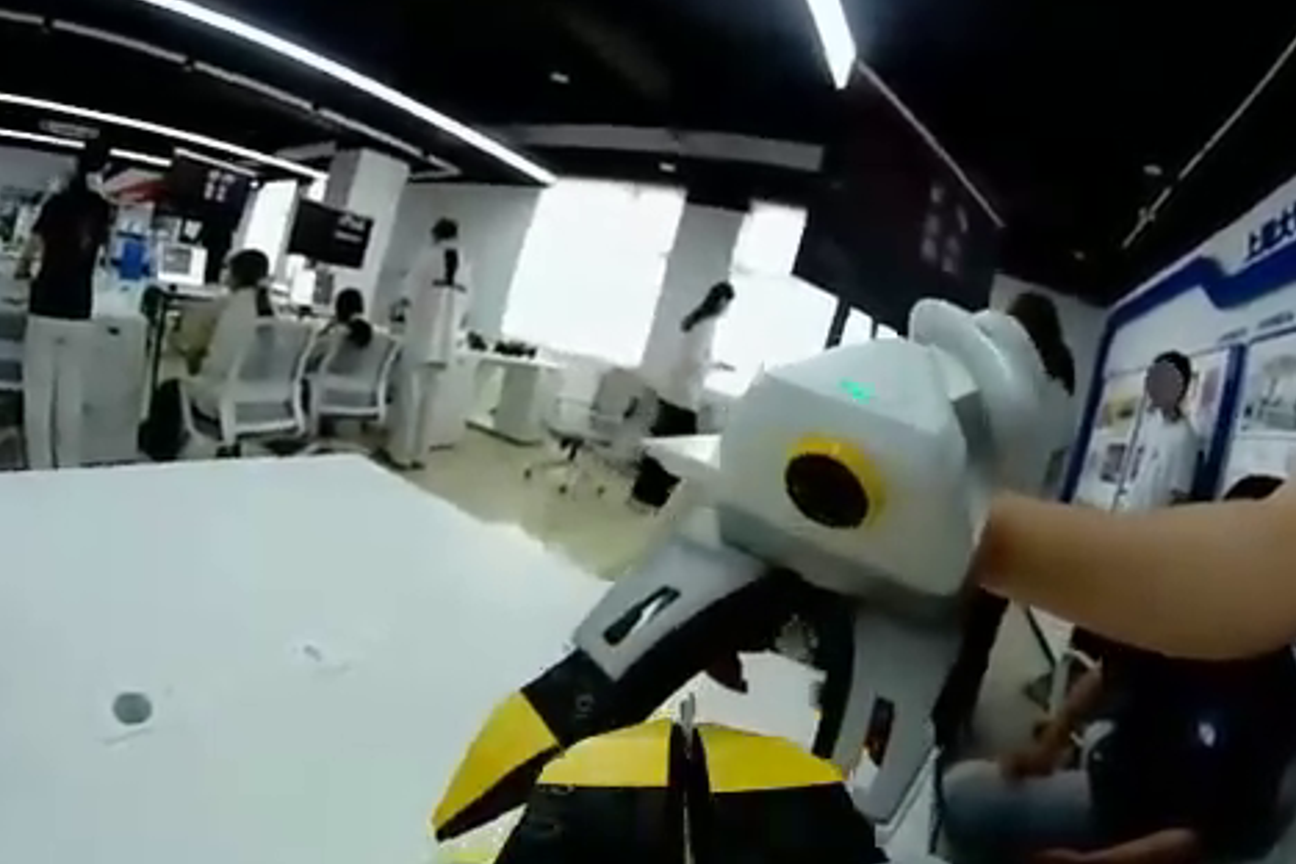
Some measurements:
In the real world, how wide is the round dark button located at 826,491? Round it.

2 cm

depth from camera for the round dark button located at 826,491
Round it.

14 cm

